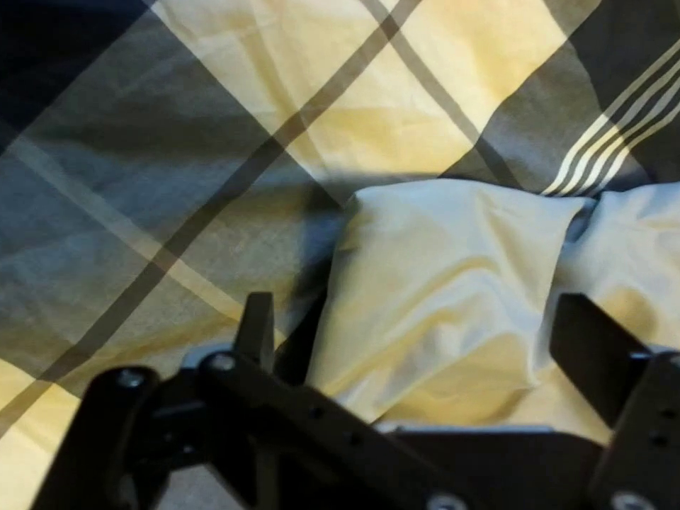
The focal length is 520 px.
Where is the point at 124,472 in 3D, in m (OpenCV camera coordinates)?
(-0.035, 0.035, 0.082)

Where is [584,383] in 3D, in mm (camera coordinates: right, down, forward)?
(66, 35, 145)

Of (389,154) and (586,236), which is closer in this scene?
(389,154)

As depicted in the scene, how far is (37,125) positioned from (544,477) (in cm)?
21.6

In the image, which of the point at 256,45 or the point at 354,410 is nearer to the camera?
the point at 256,45

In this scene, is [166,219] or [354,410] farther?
[354,410]

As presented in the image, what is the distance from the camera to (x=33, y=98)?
0.203 meters

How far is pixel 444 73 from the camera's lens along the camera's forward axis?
0.274 meters

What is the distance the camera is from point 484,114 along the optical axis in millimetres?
290

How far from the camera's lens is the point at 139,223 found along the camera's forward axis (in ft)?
0.759

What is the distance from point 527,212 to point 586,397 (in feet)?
0.549

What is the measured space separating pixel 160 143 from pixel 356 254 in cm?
10.2

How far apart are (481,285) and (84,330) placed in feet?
0.636

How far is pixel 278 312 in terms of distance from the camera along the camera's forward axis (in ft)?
0.885

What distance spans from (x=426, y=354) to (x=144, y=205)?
0.502 ft

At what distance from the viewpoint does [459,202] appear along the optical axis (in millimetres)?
273

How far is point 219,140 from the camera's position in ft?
0.775

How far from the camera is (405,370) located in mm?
263

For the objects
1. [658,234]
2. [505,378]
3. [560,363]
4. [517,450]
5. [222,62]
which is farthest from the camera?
[658,234]

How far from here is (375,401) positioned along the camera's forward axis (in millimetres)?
263

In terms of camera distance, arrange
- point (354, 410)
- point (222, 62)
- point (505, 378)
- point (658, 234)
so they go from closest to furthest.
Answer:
1. point (222, 62)
2. point (354, 410)
3. point (505, 378)
4. point (658, 234)

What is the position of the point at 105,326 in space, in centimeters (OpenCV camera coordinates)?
(-10.9, 3.3, 23.5)

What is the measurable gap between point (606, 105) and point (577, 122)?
0.88 inches
